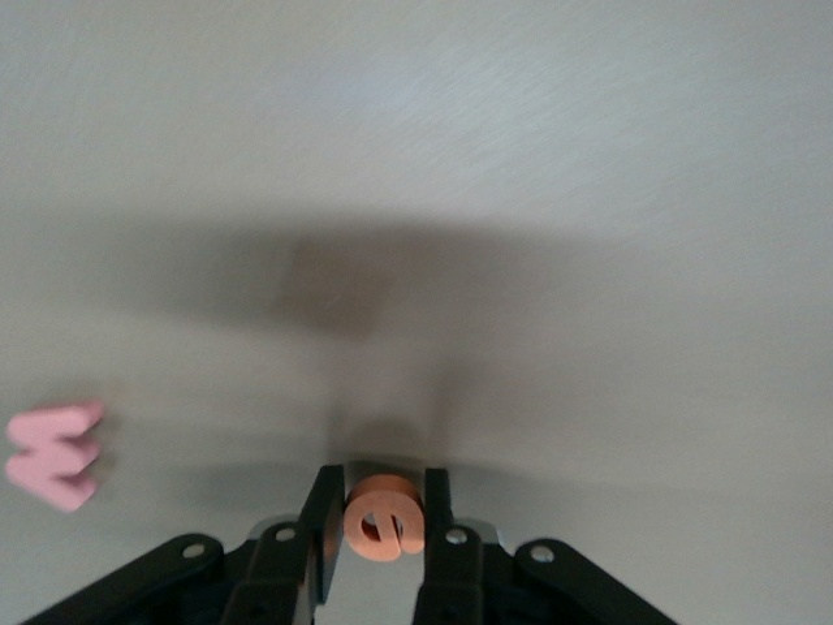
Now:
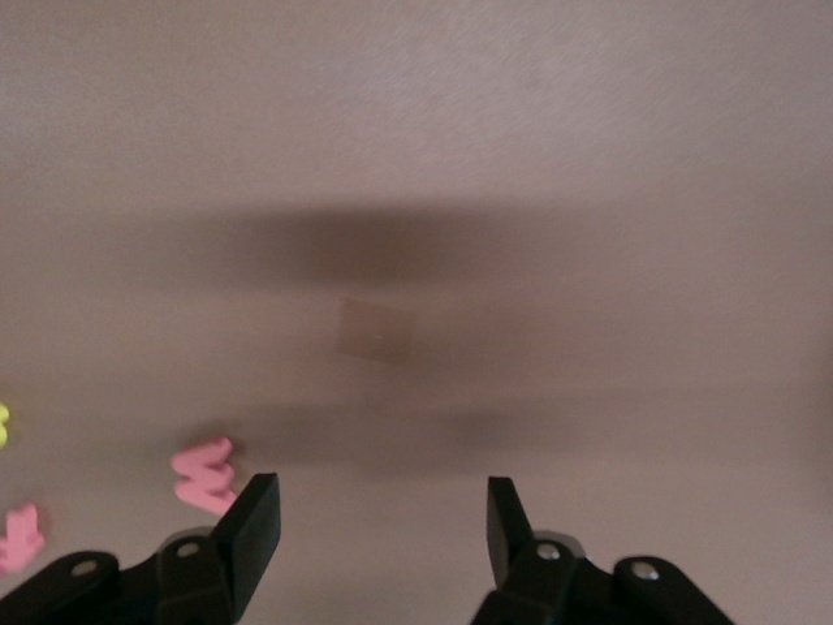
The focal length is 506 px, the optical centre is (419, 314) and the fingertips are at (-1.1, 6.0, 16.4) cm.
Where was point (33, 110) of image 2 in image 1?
out of view
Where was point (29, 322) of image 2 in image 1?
out of view
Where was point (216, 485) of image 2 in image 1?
[69, 467]
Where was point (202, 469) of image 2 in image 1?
[54, 442]
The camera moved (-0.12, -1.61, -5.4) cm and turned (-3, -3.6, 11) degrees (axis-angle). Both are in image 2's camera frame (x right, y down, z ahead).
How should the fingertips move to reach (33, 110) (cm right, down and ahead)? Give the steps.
Same point in image 1: out of view, so can't triangulate
Estimated depth: about 18.8 cm
Right of the camera: about -14.6 cm
Down from the camera: about -7.7 cm
Offset = (right, down, depth) - fingertips = (-14.6, -7.7, 18.8) - (-1.1, 6.0, 16.4) = (-13.5, -13.7, 2.4) cm
If I closed now, would that point be between the fingertips? no
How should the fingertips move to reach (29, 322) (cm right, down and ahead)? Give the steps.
Same point in image 1: out of view, so can't triangulate
Estimated depth: about 21.3 cm
Right of the camera: about -16.7 cm
Down from the camera: about 0.3 cm
Offset = (right, down, depth) - fingertips = (-16.7, 0.3, 21.3) - (-1.1, 6.0, 16.4) = (-15.6, -5.7, 4.9) cm
If I closed now, would that point be between the fingertips? no
